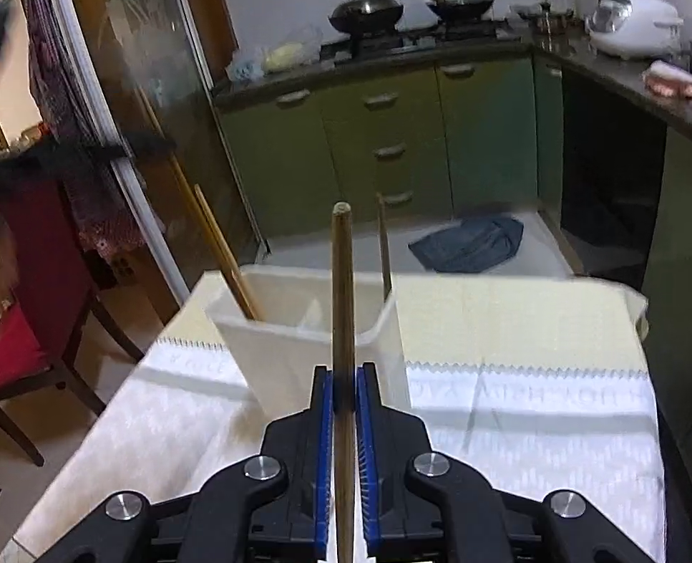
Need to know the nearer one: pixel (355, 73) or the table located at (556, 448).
The table located at (556, 448).
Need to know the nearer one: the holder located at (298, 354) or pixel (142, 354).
The holder located at (298, 354).
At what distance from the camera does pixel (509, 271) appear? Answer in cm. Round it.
Approx. 165 cm.
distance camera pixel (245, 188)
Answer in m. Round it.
Approx. 1.88 m.
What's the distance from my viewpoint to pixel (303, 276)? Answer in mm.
Approx. 351 mm.
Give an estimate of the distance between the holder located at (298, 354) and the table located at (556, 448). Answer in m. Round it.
Approx. 0.24 m.
